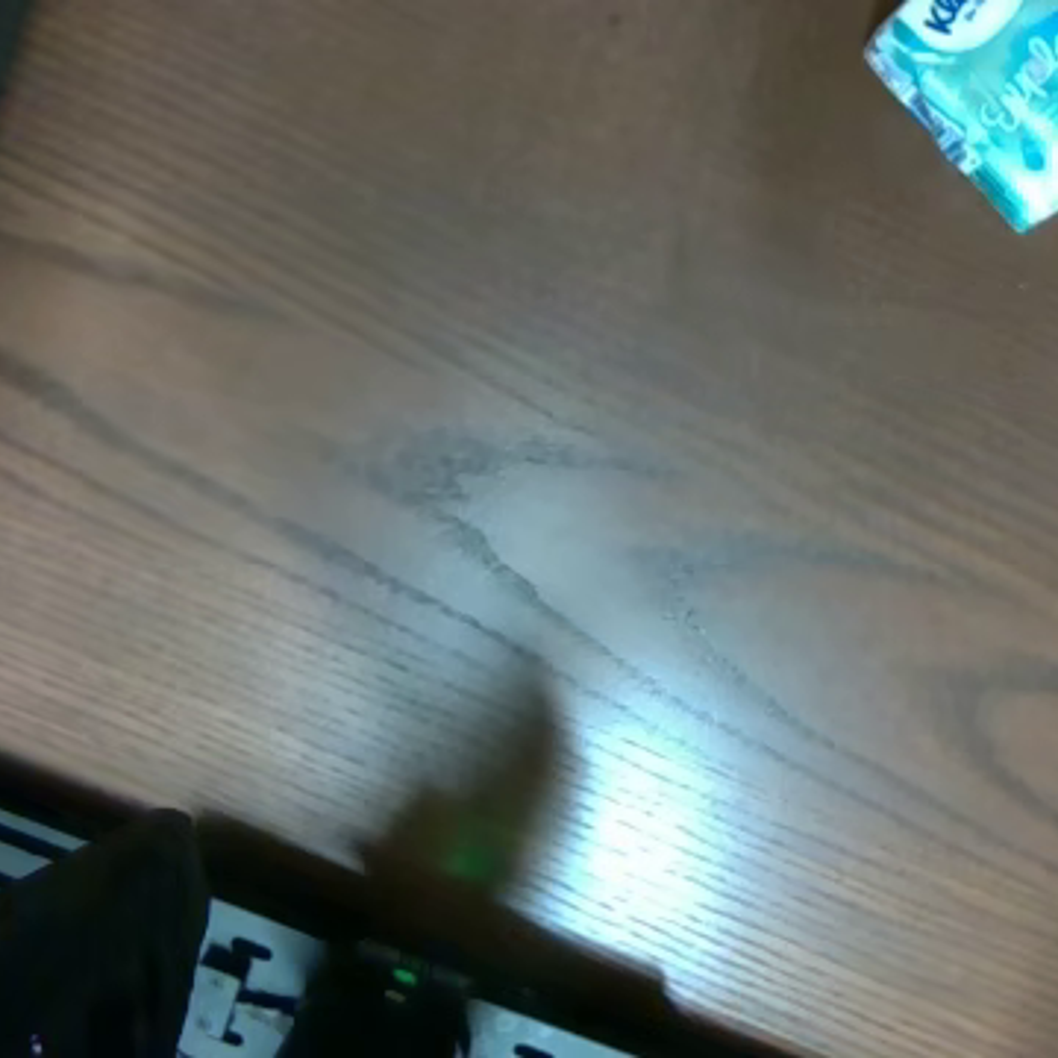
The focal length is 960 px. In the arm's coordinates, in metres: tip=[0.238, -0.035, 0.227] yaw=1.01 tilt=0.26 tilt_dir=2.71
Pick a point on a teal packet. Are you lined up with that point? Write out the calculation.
Teal packet: at (1030, 83)
Where the gripper would land: (671, 490)
Error right in the image ≈ 0.100 m
Error up in the image ≈ 0.125 m
Image right, in the arm's axes = (cos(yaw), sin(yaw)) = (cos(1.01), sin(1.01)) = (0.532, 0.847)
Image up, in the arm's axes = (-sin(yaw), cos(yaw)) = (-0.847, 0.532)
Move = error right × image right + error up × image up = 0.100 × (0.532, 0.847) + 0.125 × (-0.847, 0.532) = (-0.053, 0.151) m
Goal = tip + move = (0.238, -0.035) + (-0.053, 0.151) = (0.185, 0.116) m
Distance to move = √((-0.053)² + 0.151²) = 0.160 m
Lined up (within 0.02 m)? 0.160 ≥ 0.02, so no
